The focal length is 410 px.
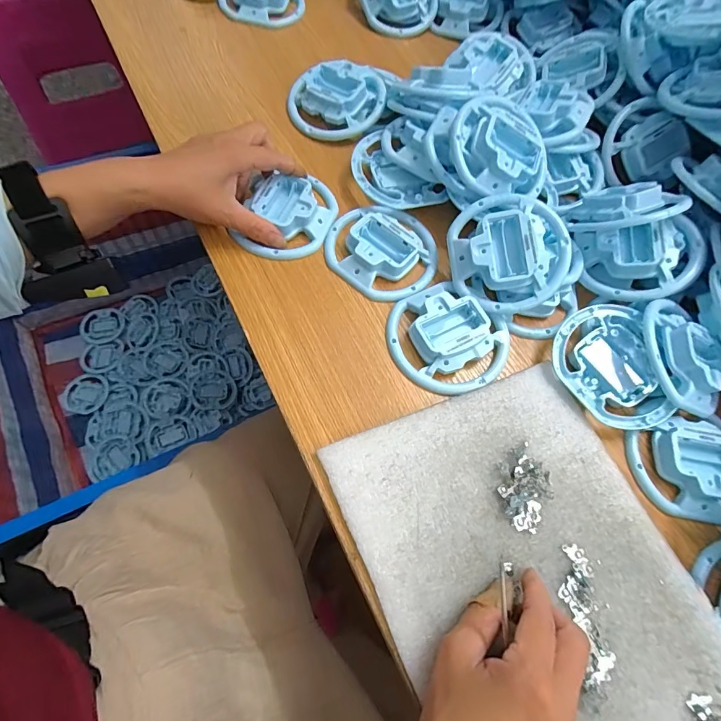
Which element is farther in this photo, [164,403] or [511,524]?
[164,403]

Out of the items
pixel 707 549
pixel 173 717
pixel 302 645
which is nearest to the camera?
pixel 173 717

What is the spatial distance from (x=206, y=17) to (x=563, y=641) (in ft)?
2.34

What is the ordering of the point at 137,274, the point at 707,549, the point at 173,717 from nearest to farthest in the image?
the point at 173,717
the point at 707,549
the point at 137,274

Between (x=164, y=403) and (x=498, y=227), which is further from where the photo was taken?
(x=164, y=403)

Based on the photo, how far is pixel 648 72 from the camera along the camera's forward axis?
420 mm

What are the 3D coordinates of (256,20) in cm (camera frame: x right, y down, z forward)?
(-12.7, -41.6, 49.9)

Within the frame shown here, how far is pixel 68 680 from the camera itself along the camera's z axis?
9.61 inches

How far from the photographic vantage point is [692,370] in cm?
32.4

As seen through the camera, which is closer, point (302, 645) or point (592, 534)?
point (592, 534)

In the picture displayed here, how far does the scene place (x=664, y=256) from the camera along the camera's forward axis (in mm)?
349

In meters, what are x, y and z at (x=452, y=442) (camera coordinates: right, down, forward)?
(0.071, 0.063, 0.313)

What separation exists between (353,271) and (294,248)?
0.06 meters

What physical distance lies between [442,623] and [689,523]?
213mm

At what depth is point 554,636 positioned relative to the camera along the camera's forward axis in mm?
230

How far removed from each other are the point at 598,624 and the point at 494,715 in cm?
11.5

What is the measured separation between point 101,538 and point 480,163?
472 mm

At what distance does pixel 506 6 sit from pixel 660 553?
623mm

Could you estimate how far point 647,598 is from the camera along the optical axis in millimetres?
285

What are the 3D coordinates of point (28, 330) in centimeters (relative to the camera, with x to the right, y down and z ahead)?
(-81.9, -7.4, 100.7)

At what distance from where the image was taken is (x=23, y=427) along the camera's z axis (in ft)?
2.69

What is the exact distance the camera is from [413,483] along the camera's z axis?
297 mm

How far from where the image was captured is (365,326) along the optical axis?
35.3 centimetres
